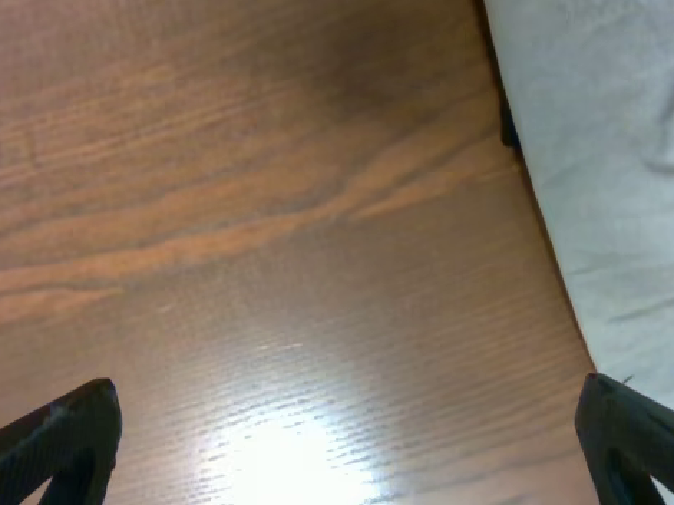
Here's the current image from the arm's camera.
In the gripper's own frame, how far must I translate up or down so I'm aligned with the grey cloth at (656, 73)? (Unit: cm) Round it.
5 up
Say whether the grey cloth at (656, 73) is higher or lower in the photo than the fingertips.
higher
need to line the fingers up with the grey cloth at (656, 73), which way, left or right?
right
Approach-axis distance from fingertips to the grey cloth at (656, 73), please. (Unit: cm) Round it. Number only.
17
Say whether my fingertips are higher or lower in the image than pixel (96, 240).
lower
